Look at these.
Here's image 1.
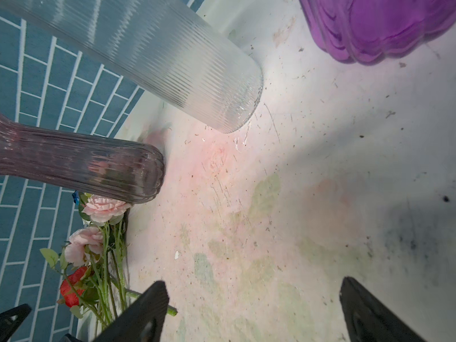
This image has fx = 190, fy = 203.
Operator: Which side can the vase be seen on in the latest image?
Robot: left
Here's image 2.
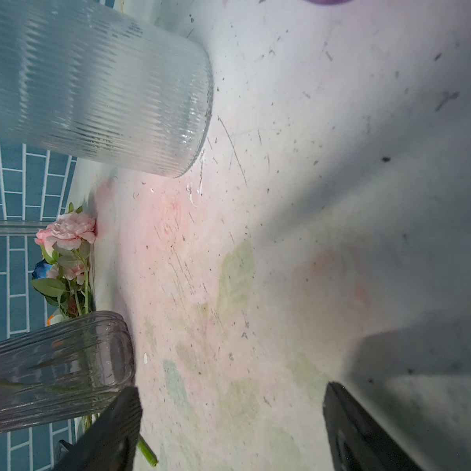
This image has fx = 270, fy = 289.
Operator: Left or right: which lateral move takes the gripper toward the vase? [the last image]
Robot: left
